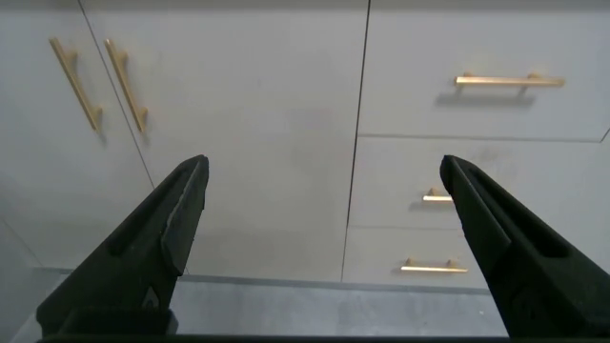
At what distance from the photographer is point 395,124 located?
0.488m

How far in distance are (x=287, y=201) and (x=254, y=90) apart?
9.04 inches

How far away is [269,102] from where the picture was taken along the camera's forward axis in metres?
0.477

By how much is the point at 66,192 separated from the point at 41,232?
0.204 metres

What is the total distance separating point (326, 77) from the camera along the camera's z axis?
44.7 centimetres

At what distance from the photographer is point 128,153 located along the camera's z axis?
565 millimetres

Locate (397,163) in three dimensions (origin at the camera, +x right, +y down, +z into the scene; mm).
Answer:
(157, -13, 532)

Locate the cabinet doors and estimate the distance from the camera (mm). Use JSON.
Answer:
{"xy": [238, 124], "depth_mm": 505}

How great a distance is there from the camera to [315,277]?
750 millimetres

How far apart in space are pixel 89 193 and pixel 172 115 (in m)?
0.305

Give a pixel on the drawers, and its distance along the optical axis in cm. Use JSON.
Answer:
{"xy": [486, 105], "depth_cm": 46.5}

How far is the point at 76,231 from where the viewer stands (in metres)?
0.739

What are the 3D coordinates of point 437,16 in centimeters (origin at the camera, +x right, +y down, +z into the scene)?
(16.5, -19.5, 39.2)

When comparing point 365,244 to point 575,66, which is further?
point 365,244

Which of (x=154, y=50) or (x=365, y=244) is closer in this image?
(x=154, y=50)

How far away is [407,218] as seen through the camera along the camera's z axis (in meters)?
0.611

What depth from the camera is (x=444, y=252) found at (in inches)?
26.53

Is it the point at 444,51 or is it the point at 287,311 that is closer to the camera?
the point at 444,51

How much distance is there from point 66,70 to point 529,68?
65.4 centimetres
